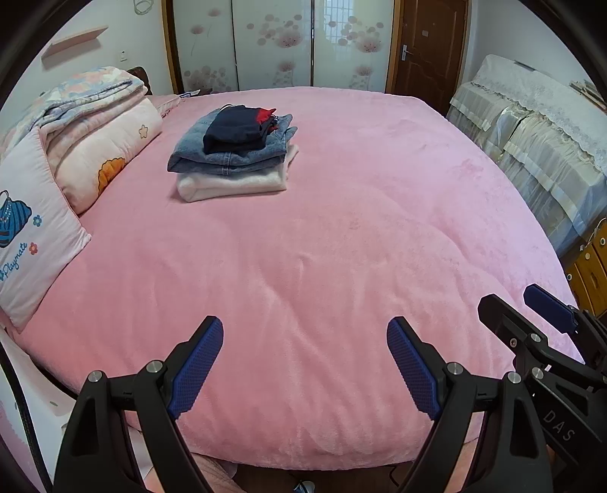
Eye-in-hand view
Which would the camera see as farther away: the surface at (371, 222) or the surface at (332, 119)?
the surface at (332, 119)

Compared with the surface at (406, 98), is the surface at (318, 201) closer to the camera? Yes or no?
yes

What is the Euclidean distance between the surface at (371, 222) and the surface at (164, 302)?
40.1 centimeters

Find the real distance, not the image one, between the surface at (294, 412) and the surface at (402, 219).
40.1 centimeters

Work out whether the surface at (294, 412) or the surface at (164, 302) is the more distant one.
the surface at (164, 302)

